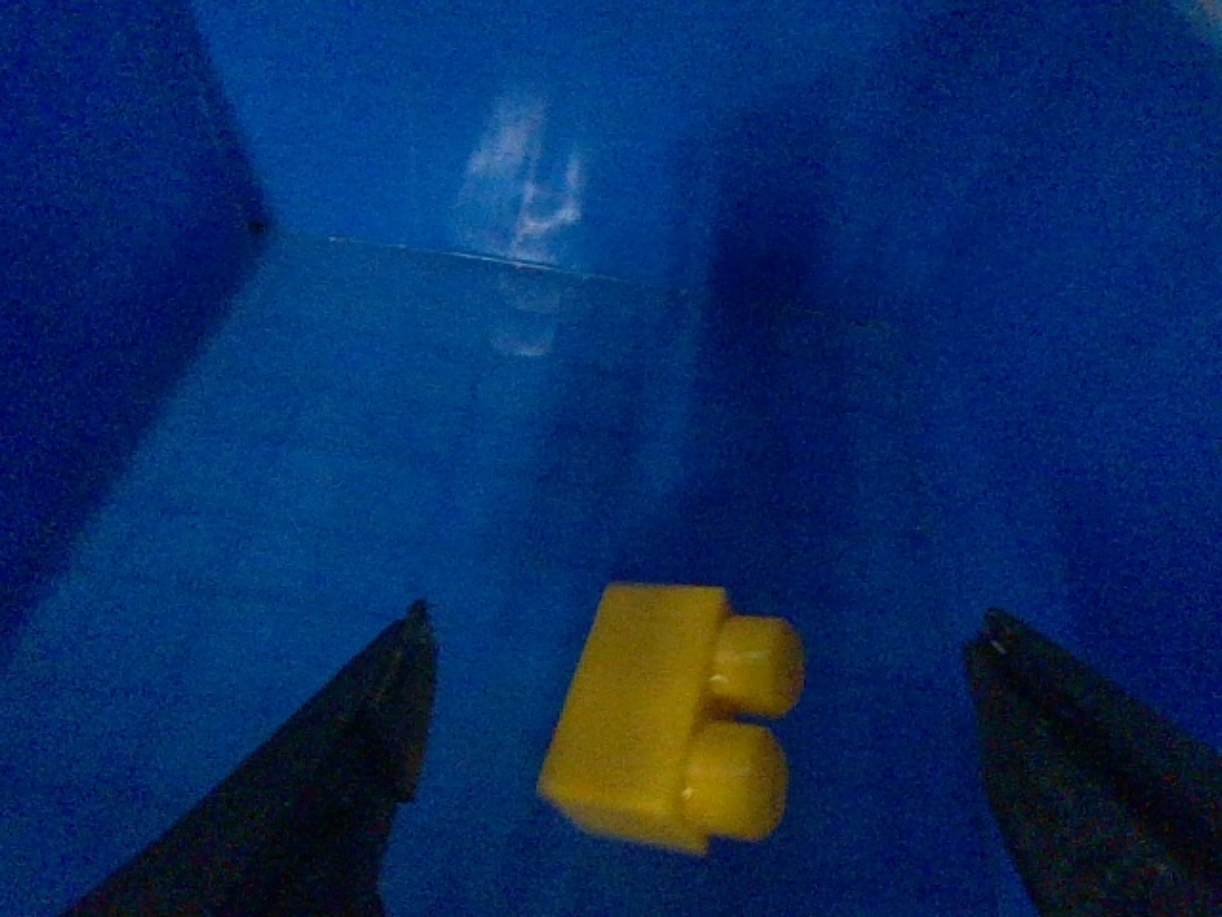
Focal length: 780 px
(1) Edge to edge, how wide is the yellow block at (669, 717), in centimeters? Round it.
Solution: roughly 6 centimeters
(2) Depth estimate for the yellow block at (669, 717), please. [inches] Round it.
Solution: Approximately 7 inches.
